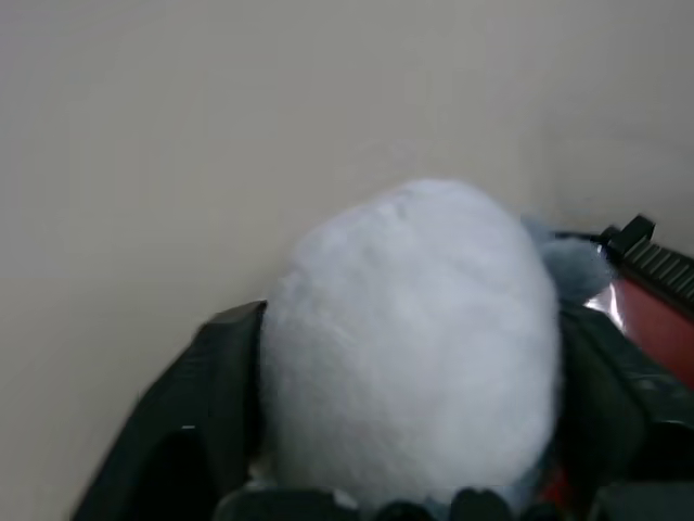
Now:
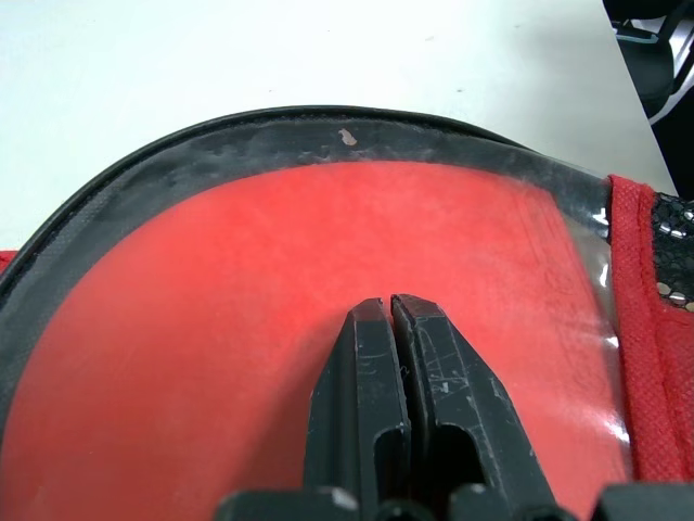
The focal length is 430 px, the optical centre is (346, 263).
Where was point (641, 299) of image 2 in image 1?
out of view
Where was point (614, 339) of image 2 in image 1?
out of view
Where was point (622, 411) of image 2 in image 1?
out of view
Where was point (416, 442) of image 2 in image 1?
on the gripper
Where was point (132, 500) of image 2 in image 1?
out of view
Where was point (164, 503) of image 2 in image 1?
out of view
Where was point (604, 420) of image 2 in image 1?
out of view
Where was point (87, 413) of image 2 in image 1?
out of view
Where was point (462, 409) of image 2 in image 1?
on the gripper
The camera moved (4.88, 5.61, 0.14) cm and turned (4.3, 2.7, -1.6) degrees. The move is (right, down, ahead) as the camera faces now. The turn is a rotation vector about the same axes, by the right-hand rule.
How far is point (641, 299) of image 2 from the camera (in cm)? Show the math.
In image 1: out of view, so can't triangulate
Depth ≈ 11.5 cm
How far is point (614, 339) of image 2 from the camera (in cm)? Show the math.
In image 1: out of view, so can't triangulate
Depth ≈ 10.9 cm
